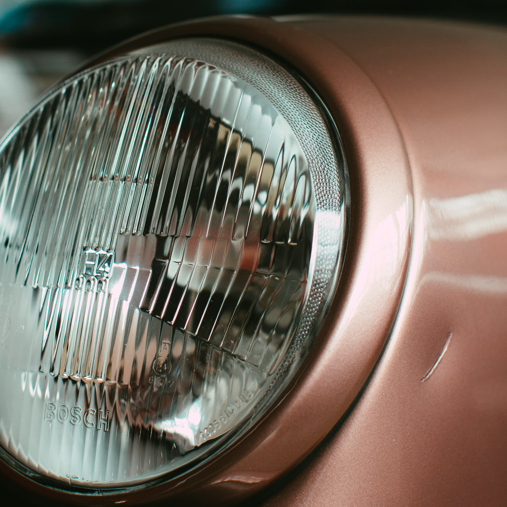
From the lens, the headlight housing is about 45.3 cm away.
